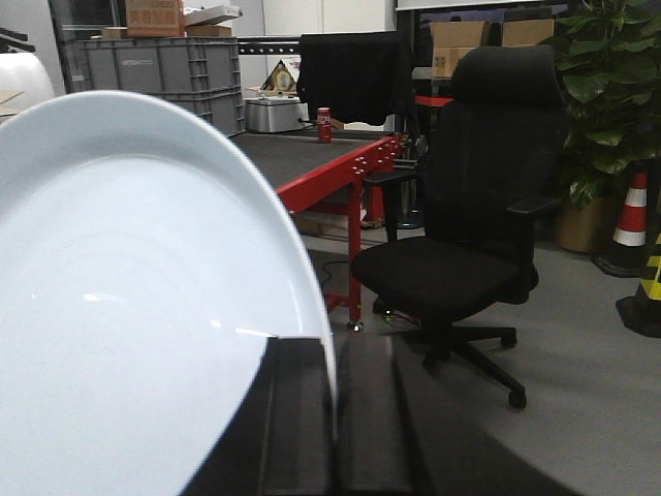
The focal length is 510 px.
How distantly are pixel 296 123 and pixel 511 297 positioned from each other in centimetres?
129.7

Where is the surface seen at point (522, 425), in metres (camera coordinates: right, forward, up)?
(0.597, 1.619, -0.607)

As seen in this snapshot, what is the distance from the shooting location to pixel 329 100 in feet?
7.158

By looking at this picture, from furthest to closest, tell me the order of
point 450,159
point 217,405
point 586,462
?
point 450,159 > point 586,462 > point 217,405

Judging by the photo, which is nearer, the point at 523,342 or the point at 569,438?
the point at 569,438

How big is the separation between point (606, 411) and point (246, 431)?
6.175 feet

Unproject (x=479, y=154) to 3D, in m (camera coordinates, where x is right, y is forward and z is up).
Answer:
(0.507, 1.755, 0.259)

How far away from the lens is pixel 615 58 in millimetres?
2317

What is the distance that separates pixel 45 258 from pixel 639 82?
8.397 feet

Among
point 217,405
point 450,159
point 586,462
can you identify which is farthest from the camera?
point 450,159

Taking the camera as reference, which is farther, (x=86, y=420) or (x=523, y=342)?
(x=523, y=342)

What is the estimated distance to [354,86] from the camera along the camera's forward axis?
2097 millimetres

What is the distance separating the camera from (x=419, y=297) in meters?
1.516

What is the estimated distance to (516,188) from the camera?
66.17 inches

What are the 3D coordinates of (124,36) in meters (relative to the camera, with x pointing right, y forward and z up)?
(-0.843, 2.129, 0.796)

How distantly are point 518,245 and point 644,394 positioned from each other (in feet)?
2.223

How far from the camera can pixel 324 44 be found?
2.112 meters

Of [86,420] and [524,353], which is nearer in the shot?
[86,420]

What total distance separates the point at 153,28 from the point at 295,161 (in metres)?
0.813

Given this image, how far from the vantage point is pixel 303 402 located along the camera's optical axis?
9.0 centimetres

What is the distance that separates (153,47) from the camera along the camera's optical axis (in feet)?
6.674

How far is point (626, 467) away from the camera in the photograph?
1446mm

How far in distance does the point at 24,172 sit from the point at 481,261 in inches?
65.07
